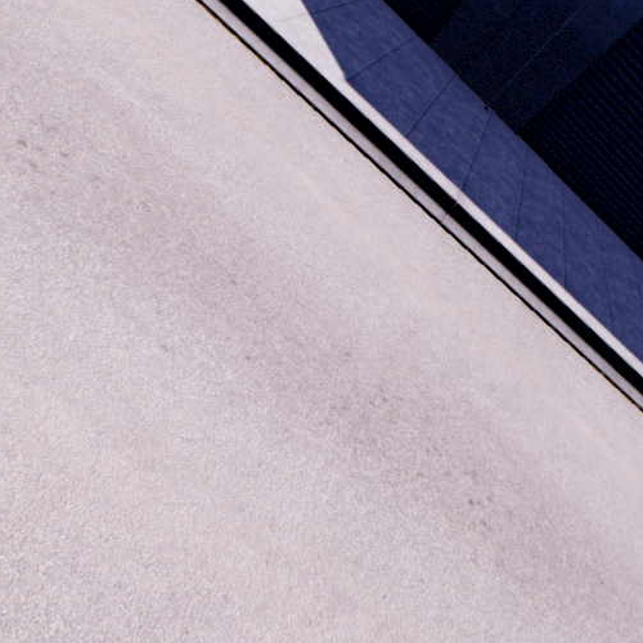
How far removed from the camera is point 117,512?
2.42 metres

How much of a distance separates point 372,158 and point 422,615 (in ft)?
18.2

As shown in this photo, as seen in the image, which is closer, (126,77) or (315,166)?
(126,77)

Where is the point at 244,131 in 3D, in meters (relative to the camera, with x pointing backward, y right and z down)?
(-4.87, -0.91, -2.23)

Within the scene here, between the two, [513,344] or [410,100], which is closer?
[513,344]

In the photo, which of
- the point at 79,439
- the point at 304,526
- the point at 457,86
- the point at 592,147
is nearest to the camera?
the point at 79,439

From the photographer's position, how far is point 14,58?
3.61 meters

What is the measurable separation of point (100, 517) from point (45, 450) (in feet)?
1.66

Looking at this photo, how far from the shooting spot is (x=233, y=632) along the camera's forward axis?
8.02ft

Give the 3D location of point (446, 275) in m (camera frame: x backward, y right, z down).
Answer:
(-5.77, 1.75, -0.63)

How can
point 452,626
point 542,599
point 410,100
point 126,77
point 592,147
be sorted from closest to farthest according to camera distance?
point 452,626 → point 542,599 → point 126,77 → point 410,100 → point 592,147

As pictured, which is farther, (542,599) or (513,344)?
(513,344)

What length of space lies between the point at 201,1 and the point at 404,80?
3865 millimetres

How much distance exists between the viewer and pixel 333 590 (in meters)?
2.88

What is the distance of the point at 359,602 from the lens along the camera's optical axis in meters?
2.93

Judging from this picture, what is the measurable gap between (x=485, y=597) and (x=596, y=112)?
35.6 ft

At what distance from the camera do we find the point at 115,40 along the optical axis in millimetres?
4421

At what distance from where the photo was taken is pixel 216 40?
550 centimetres

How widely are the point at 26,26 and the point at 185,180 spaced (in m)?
2.01

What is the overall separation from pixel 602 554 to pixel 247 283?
16.3ft

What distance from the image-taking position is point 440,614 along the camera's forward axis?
10.6 feet

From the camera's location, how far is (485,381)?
506 cm

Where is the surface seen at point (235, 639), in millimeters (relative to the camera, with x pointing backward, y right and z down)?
(-2433, -513, 1907)
